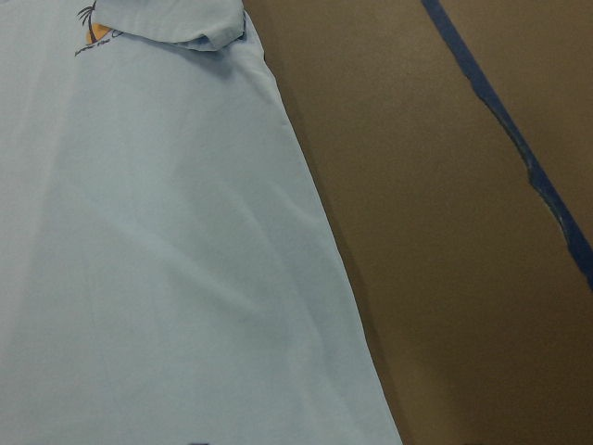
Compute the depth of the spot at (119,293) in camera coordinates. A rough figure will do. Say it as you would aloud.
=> thirty-two centimetres
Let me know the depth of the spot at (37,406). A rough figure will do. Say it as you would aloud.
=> thirty-two centimetres
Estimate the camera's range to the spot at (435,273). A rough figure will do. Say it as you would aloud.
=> twenty-five centimetres
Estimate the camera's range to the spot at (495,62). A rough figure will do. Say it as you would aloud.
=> twenty-seven centimetres
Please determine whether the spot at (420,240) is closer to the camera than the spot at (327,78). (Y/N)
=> Y
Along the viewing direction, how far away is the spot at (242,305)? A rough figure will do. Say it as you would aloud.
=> twenty-eight centimetres
